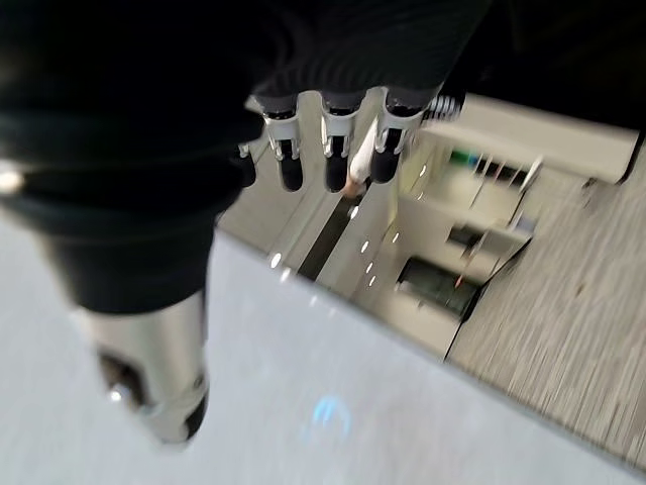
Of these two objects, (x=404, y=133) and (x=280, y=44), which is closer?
(x=280, y=44)

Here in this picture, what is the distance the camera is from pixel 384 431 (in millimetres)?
362

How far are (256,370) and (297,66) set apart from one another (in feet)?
1.350

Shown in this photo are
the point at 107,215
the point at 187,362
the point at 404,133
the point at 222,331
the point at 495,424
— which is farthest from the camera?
the point at 222,331

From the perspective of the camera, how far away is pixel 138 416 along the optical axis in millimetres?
71

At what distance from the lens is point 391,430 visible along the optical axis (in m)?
0.360

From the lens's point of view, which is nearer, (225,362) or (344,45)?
(344,45)

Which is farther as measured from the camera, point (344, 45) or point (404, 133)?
point (404, 133)

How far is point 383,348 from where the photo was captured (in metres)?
0.398

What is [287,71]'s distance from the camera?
0.236 ft

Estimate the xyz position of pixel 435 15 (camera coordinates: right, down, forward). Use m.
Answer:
(0.027, -0.050, 0.066)

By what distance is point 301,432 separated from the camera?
383 mm

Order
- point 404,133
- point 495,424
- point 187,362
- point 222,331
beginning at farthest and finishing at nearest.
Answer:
point 222,331, point 495,424, point 404,133, point 187,362

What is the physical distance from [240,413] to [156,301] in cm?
40.7

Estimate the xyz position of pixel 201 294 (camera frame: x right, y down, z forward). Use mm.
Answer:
(-23, 8, 69)

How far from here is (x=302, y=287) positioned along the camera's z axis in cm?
46.1

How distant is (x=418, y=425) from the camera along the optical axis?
35.5 cm

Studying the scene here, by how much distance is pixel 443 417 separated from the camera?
0.352 metres

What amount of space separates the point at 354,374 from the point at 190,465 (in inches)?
9.33

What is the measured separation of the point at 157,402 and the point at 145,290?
3.0 centimetres

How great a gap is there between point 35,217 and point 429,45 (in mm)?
85

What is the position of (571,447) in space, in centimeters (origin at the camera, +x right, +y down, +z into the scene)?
(26.3, 18.8, 31.4)

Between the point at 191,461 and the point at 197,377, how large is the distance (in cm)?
41.7
